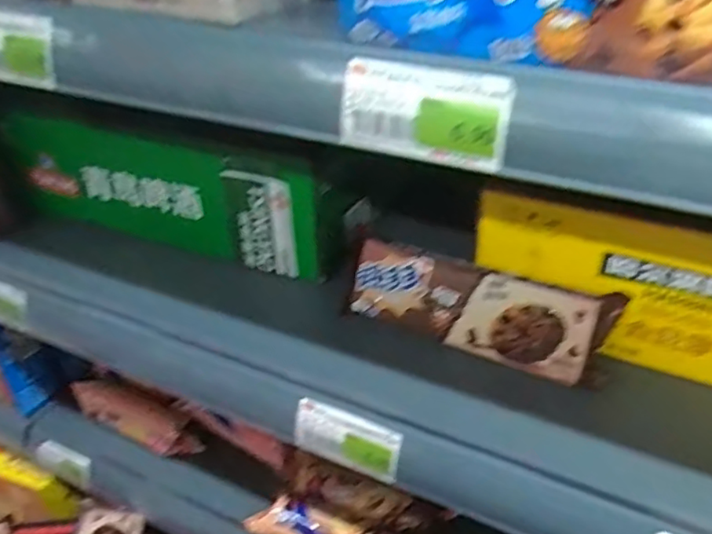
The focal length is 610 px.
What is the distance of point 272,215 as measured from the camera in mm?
531

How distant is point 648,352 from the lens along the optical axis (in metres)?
0.446

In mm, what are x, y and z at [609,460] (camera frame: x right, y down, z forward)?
(168, 128, 397)

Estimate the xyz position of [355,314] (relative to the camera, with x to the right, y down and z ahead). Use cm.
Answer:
(0.0, 4.0, 51.3)

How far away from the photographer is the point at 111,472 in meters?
0.687

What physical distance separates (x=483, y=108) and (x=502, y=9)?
0.040m

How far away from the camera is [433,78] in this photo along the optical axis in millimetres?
273

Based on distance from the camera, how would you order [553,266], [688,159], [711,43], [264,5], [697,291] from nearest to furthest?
[711,43] < [688,159] < [264,5] < [697,291] < [553,266]

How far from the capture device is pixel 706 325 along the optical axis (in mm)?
413

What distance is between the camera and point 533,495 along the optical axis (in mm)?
394

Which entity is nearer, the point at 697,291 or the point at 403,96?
the point at 403,96

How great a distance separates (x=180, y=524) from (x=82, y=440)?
15.0 centimetres

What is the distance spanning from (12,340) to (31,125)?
252mm

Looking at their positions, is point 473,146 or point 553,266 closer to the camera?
point 473,146

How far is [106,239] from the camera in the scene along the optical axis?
634 millimetres

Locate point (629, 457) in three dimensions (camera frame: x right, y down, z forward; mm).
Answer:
(184, 128, 400)

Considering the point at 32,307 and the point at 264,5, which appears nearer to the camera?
the point at 264,5

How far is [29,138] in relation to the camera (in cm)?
61.2

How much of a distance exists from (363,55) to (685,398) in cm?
35.8

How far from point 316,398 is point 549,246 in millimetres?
204

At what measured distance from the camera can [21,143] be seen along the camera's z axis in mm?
622

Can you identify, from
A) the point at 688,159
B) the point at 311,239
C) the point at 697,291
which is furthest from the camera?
the point at 311,239

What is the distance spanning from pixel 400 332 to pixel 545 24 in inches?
11.63
